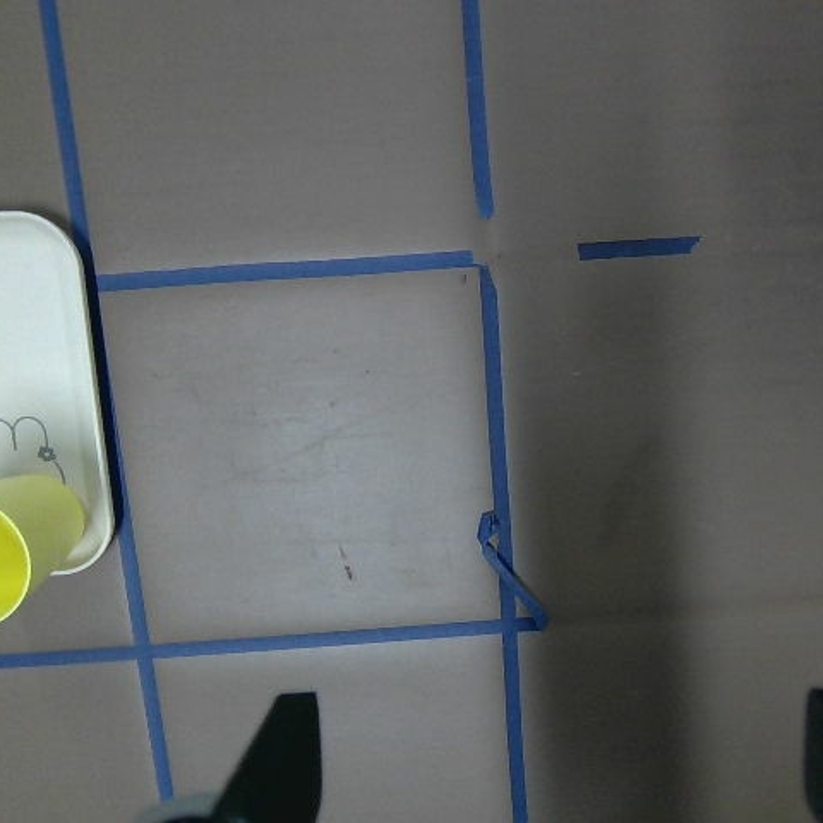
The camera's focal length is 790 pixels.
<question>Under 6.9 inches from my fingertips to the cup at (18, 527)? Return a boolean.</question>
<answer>false</answer>
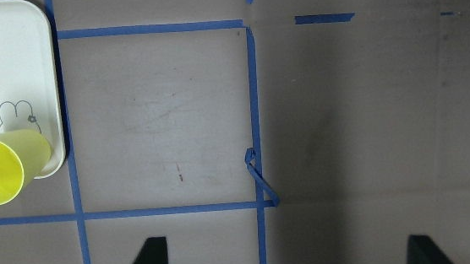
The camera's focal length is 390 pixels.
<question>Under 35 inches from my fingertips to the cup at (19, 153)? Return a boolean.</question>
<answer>true</answer>
